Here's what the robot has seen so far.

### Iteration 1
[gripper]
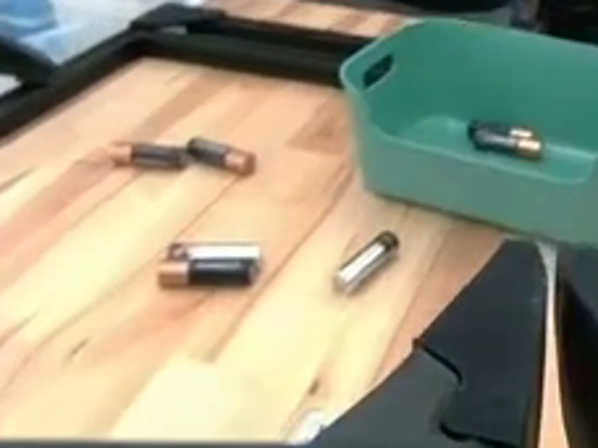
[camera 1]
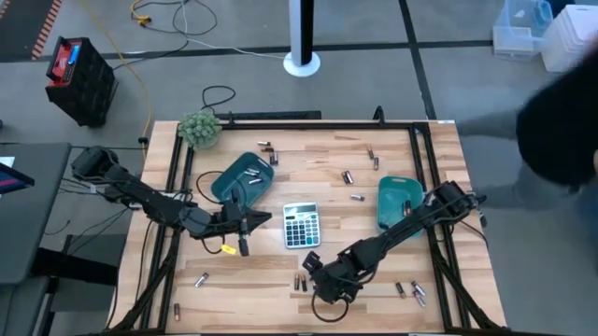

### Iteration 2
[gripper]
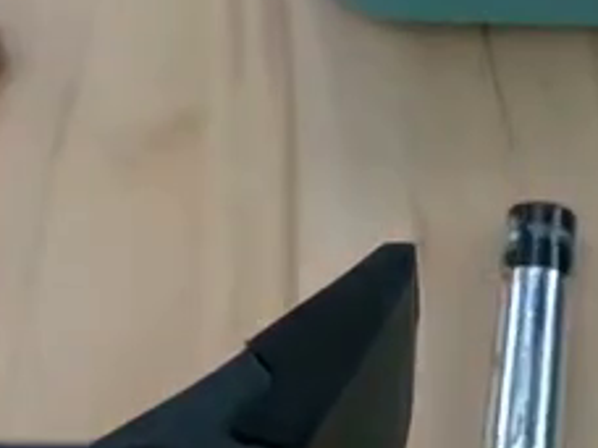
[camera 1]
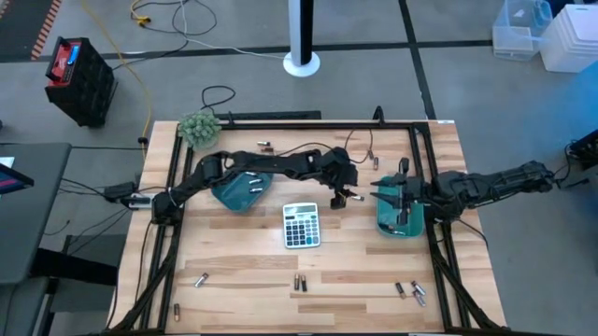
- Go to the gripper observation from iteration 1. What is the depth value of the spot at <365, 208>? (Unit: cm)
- ~54.0 cm
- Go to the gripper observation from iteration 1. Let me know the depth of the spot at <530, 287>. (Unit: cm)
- ~8.7 cm
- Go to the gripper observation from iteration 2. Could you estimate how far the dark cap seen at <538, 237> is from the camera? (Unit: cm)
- ~16.2 cm
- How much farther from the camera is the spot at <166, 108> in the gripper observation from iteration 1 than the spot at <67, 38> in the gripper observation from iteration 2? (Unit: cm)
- 46.2 cm
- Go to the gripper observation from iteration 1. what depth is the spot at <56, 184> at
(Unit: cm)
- ~57.6 cm
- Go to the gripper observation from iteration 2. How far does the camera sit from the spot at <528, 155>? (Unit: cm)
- ~17.9 cm
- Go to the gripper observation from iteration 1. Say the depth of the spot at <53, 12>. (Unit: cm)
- ~280.7 cm
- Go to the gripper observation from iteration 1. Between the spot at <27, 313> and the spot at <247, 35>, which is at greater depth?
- The spot at <247, 35>
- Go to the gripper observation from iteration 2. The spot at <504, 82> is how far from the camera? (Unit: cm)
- ~18.7 cm
